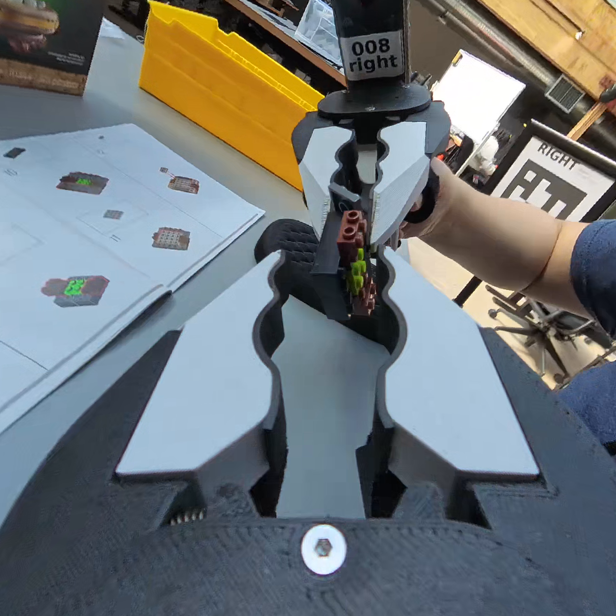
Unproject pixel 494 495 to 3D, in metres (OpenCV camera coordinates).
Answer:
(0.030, 0.029, 0.060)

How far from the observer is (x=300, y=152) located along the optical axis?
8.00 inches

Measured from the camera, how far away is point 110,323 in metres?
0.230

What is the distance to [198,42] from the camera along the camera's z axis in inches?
18.26

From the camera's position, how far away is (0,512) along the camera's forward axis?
6.19 inches

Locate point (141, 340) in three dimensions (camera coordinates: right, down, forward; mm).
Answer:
(-100, 18, 241)

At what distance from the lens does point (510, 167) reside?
2.709 feet

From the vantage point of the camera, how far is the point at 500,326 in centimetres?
261.3

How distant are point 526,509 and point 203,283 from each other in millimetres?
279

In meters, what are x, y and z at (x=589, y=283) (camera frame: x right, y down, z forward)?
(0.280, -0.027, 0.354)

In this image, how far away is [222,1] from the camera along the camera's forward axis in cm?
420.9

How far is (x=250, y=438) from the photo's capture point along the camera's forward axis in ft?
0.235

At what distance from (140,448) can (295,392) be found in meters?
0.208

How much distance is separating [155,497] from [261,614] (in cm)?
2.5

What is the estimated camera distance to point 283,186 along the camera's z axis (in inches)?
21.04

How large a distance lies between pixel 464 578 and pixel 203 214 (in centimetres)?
37.0

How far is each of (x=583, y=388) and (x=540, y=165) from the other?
68.2cm

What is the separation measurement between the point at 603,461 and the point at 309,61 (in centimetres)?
175.4
